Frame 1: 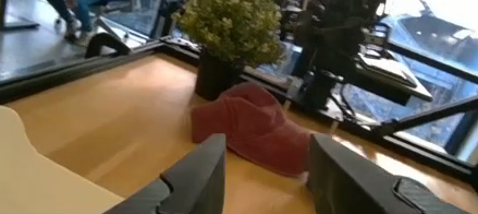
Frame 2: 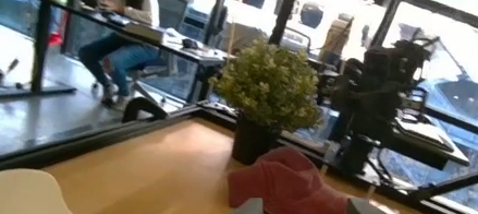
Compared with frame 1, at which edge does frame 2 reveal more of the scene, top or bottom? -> top
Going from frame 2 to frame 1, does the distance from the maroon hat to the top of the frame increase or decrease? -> decrease
